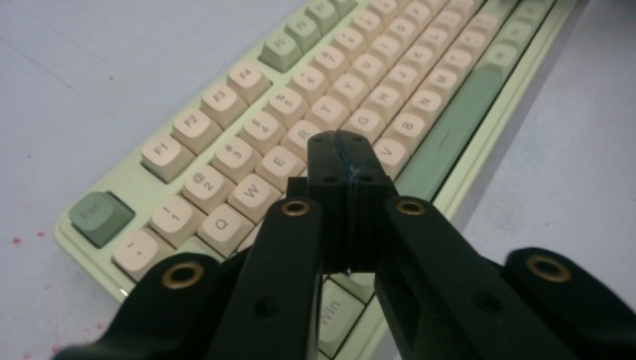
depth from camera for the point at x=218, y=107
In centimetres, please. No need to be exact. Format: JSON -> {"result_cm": 16}
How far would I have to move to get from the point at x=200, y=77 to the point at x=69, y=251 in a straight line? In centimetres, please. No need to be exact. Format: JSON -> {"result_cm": 14}
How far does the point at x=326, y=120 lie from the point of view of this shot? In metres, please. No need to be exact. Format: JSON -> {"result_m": 0.16}
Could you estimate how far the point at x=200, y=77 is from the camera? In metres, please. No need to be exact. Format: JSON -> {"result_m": 0.22}
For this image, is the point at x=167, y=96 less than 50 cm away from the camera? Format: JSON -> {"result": true}
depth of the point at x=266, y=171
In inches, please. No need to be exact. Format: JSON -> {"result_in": 6}
